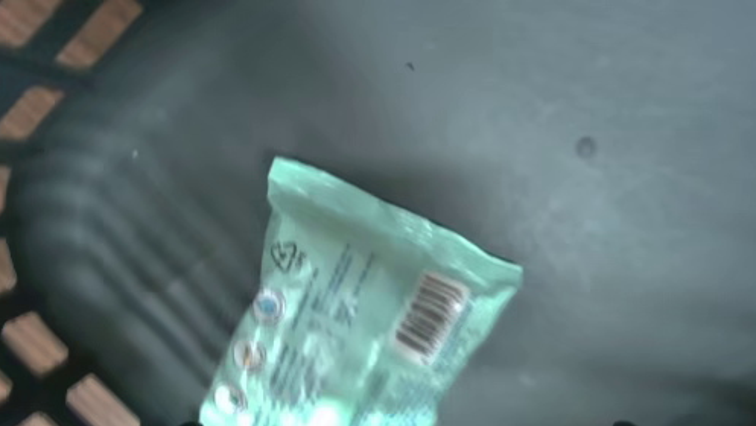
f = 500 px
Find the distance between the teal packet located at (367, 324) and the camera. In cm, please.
~16.0cm

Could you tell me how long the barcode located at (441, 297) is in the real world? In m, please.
~0.029m

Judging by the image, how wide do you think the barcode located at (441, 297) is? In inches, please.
~0.6in

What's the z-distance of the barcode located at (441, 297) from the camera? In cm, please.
~15.9cm

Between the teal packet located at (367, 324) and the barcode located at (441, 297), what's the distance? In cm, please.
~2.6cm

